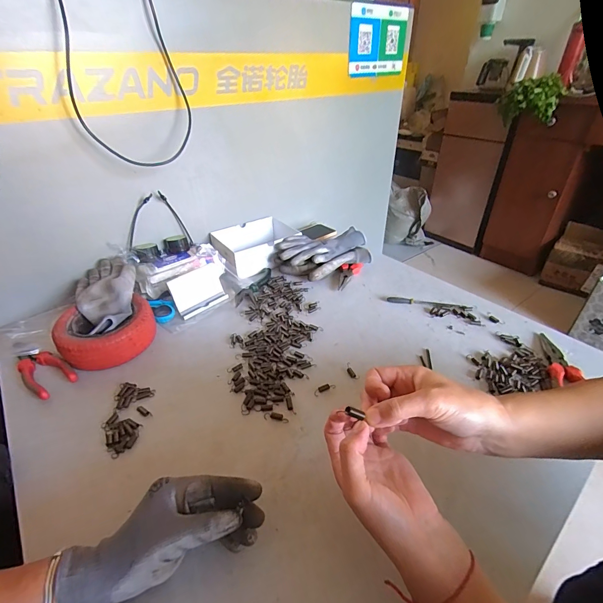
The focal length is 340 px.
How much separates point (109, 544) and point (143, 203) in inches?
22.44

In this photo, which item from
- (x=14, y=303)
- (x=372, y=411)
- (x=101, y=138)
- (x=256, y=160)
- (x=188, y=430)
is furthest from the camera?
(x=256, y=160)

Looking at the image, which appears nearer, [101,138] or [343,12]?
[101,138]

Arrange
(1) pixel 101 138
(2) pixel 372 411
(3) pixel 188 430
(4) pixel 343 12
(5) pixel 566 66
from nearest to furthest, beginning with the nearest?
(2) pixel 372 411 → (3) pixel 188 430 → (1) pixel 101 138 → (4) pixel 343 12 → (5) pixel 566 66

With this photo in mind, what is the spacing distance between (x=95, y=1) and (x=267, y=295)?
520 millimetres

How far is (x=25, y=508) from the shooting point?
0.385 meters

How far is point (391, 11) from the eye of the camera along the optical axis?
79.8cm

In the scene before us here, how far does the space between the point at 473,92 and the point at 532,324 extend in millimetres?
1270

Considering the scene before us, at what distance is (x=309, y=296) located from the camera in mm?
714

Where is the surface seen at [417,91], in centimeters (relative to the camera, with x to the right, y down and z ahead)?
(60.9, -110.1, 178.7)

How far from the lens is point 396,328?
2.073ft

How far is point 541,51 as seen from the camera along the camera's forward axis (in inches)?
48.08

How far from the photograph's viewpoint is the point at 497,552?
34.7cm

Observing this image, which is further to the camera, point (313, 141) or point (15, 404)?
point (313, 141)

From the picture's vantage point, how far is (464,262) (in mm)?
1681

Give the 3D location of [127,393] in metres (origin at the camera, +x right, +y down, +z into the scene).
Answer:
(-0.259, 0.137, 0.506)

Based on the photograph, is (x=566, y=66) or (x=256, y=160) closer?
(x=256, y=160)

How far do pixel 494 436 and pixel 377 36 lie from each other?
912 mm

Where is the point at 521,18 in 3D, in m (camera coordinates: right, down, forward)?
(0.802, -1.034, 1.245)

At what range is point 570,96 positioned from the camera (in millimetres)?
1085

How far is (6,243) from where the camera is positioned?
575 millimetres

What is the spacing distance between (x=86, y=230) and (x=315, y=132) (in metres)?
0.599

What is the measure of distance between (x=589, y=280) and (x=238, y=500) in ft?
5.055
